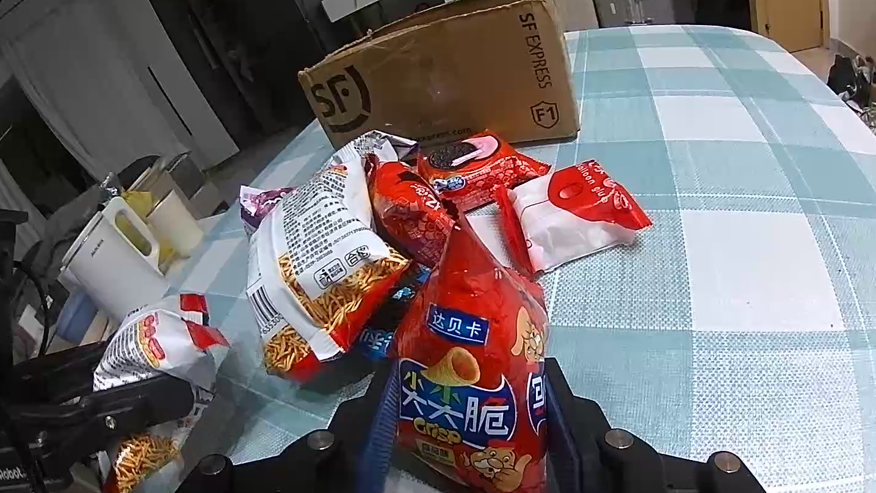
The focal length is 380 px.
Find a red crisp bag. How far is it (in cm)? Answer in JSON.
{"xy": [474, 379], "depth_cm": 9.2}
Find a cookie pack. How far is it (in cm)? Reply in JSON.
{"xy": [474, 163], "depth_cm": 21.9}
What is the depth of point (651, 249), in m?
0.167
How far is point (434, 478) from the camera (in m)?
0.128
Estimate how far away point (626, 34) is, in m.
0.408
